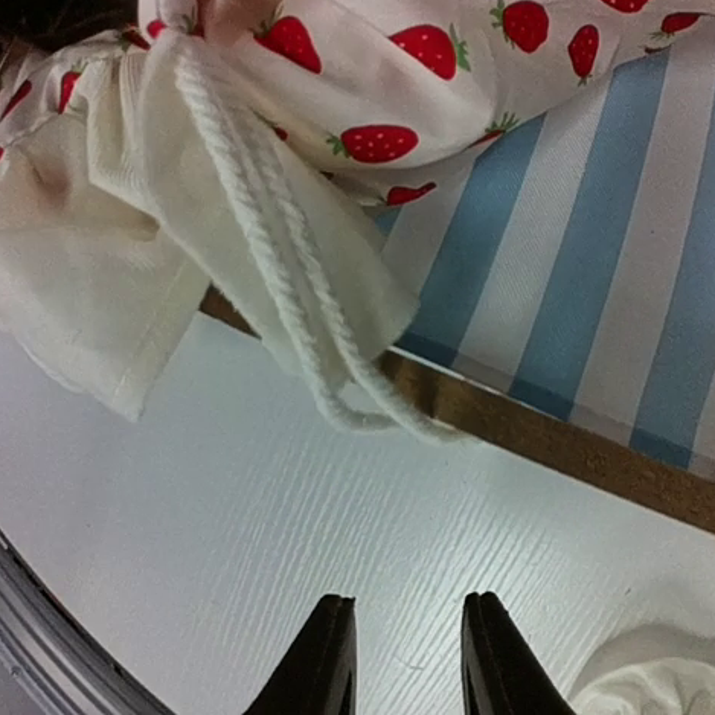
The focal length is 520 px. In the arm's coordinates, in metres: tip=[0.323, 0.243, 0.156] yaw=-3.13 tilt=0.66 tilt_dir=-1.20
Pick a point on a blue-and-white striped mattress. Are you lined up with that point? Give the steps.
Blue-and-white striped mattress: pixel (653, 241)
Spot straight below the gripper: (499, 502)
Offset right in the picture ≈ 0.064 m
Offset up in the picture ≈ 0.093 m
Picture right, in the arm's axes = (cos(yaw), sin(yaw)) = (cos(-3.13), sin(-3.13)) = (-1.000, -0.012)
Picture up, in the arm's axes = (-sin(yaw), cos(yaw)) = (0.012, -1.000)
Move = offset right × picture right + offset up × picture up = 0.064 × (-1.000, -0.012) + 0.093 × (0.012, -1.000) = (-0.063, -0.094) m
Goal = tip + move = (0.323, 0.243) + (-0.063, -0.094) = (0.260, 0.149) m
Length of the move = √((-0.063)² + (-0.094)²) = 0.113 m
Lined up (within 0.02 m)? 0.113 ≥ 0.02, so no
